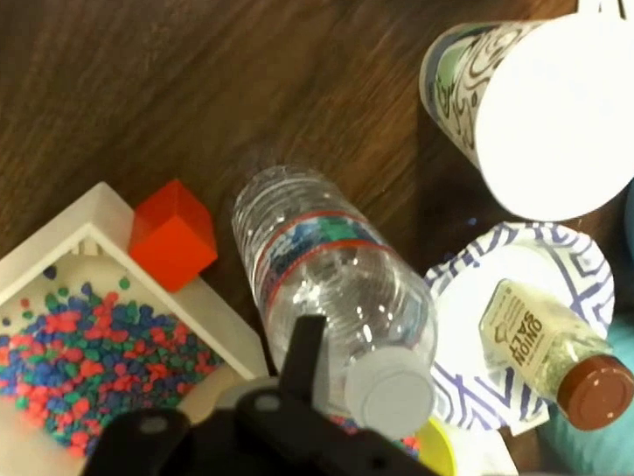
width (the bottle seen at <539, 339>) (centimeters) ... 5
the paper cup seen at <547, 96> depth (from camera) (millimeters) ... 266
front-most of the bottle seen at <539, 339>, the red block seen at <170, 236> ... red block
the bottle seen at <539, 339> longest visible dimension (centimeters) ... 11
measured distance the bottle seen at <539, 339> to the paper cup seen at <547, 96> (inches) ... 7
